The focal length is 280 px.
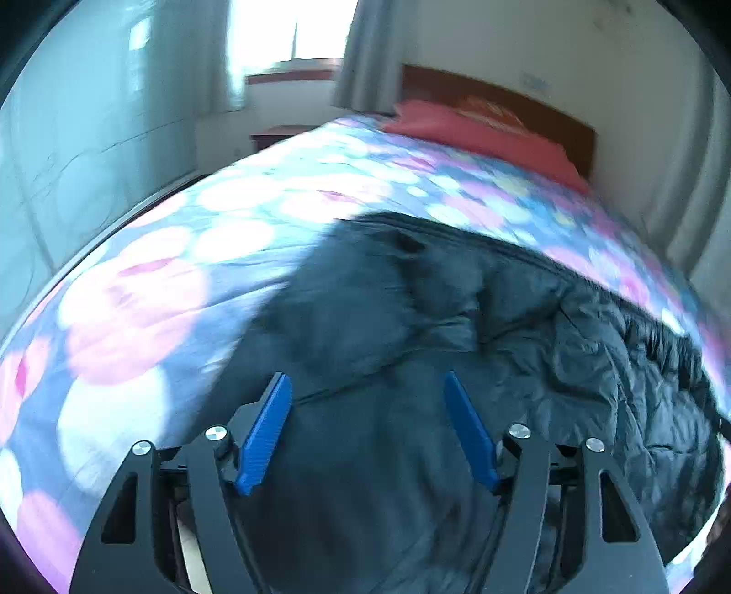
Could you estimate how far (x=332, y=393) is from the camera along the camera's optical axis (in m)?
0.14

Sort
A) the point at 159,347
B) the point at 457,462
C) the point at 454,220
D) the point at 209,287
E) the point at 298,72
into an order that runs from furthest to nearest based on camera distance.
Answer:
the point at 298,72 → the point at 454,220 → the point at 209,287 → the point at 159,347 → the point at 457,462

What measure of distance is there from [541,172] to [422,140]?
52.4cm

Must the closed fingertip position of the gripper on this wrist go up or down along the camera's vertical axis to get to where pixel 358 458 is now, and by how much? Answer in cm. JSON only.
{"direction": "down", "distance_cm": 3.8}

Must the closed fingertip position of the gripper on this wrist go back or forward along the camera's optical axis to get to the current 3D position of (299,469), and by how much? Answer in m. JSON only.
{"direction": "back", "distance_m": 0.020}

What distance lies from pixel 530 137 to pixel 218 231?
4.485 ft

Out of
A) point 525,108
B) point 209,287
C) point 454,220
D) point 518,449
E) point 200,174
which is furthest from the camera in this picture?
point 200,174

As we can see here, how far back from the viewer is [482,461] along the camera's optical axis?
0.07 metres

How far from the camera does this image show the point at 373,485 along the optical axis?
0.11 m

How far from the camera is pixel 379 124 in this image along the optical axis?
1071mm

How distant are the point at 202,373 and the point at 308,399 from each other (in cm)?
9.0

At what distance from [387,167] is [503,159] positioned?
0.70 meters

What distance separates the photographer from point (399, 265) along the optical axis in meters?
0.20

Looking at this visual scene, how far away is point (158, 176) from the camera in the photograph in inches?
56.14

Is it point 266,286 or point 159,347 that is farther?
point 266,286

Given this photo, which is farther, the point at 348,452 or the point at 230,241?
the point at 230,241

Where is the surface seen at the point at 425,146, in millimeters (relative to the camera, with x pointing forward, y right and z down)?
(845, 199, -553)

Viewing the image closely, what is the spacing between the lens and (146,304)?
198 mm

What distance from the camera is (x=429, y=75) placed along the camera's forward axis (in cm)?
109.9

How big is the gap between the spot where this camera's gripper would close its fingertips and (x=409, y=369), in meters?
0.03

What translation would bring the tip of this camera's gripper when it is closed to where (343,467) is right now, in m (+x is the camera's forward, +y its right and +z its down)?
(-0.017, -0.011, 0.041)

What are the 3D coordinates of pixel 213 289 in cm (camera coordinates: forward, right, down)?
(22.4, -14.0, -1.4)

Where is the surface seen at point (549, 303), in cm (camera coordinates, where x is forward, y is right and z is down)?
(18.9, 14.5, -0.2)

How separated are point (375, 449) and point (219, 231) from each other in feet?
0.99

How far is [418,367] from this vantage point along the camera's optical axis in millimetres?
156

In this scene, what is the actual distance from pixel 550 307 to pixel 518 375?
74 mm
